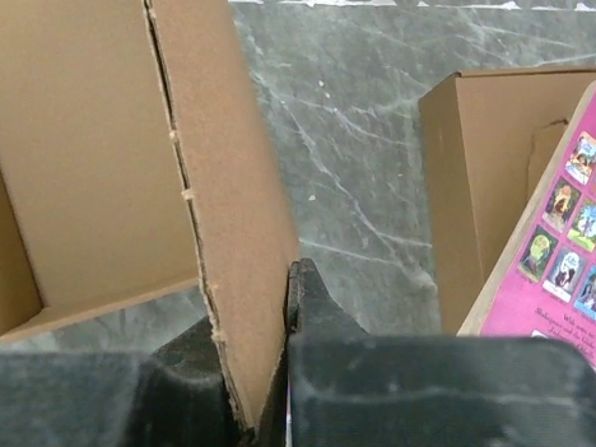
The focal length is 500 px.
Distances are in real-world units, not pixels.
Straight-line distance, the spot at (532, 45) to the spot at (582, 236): 207 mm.
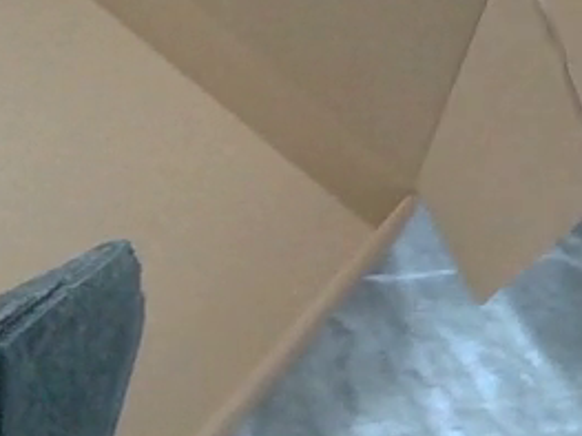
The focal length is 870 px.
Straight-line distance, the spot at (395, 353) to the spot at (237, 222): 93 mm.
